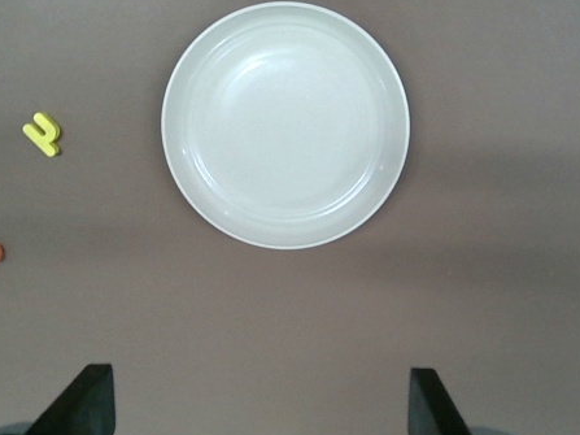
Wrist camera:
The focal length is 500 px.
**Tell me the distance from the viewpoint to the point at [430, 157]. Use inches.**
I'd say 16.7in.

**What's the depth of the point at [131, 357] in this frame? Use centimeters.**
About 50.0cm from the camera.

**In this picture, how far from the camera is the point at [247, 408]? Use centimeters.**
Roughly 51.1cm.

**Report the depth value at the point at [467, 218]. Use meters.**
The point at [467, 218] sits about 0.438m away.

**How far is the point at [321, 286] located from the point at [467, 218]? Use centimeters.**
It comes to 14.4cm.

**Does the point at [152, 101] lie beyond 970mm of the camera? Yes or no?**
No.

